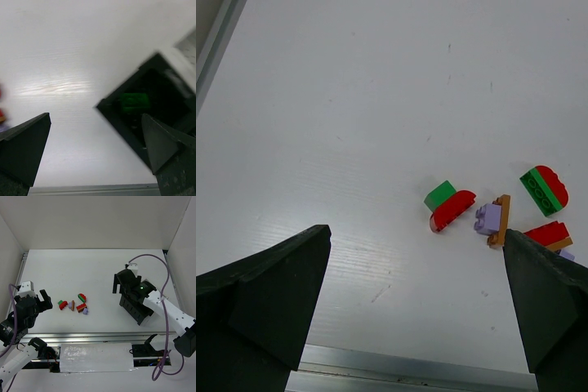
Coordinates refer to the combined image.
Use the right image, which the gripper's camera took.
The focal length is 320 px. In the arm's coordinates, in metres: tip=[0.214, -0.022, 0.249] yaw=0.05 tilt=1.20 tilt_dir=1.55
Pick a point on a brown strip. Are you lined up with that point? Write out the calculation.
Brown strip: at (561, 244)
Where the gripper would land if lowered straight down: (387, 274)
Gap right in the picture ≈ 0.207 m
Gap up in the picture ≈ 0.037 m
Picture right, in the arm's axes = (cos(yaw), sin(yaw)) = (cos(0.05), sin(0.05)) = (0.999, 0.050)
Picture up, in the arm's axes = (-sin(yaw), cos(yaw)) = (-0.050, 0.999)
Move = gap right × picture right + gap up × picture up = 0.207 × (0.999, 0.050) + 0.037 × (-0.050, 0.999) = (0.205, 0.047) m
Target = tip + move = (0.214, -0.022) + (0.205, 0.047) = (0.419, 0.025) m
Length of the move = √(0.205² + 0.047²) = 0.210 m
Lined up (within 0.02 m)? 0.210 ≥ 0.02, so no
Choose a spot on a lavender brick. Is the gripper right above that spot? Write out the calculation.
Lavender brick: at (487, 218)
Where the gripper would land if lowered straight down: (387, 274)
Gap right in the picture ≈ 0.113 m
Gap up in the picture ≈ 0.063 m
Picture right, in the arm's axes = (cos(yaw), sin(yaw)) = (cos(0.05), sin(0.05)) = (0.999, 0.050)
Picture up, in the arm's axes = (-sin(yaw), cos(yaw)) = (-0.050, 0.999)
Move = gap right × picture right + gap up × picture up = 0.113 × (0.999, 0.050) + 0.063 × (-0.050, 0.999) = (0.110, 0.069) m
Target = tip + move = (0.214, -0.022) + (0.110, 0.069) = (0.324, 0.047) m
Length of the move = √(0.110² + 0.069²) = 0.130 m
Lined up (within 0.02 m)? 0.130 ≥ 0.02, so no
